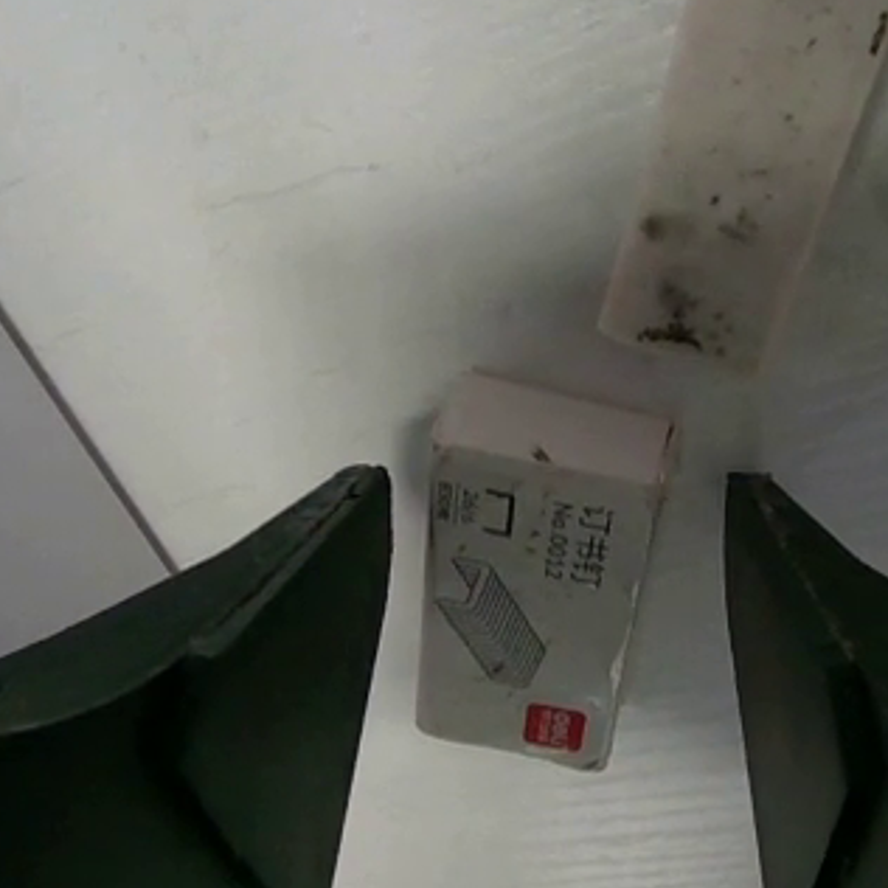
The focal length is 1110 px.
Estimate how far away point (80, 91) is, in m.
0.141
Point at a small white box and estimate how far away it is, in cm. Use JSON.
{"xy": [546, 479], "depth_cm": 14.0}
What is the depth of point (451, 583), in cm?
14.9
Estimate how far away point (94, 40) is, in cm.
13.7
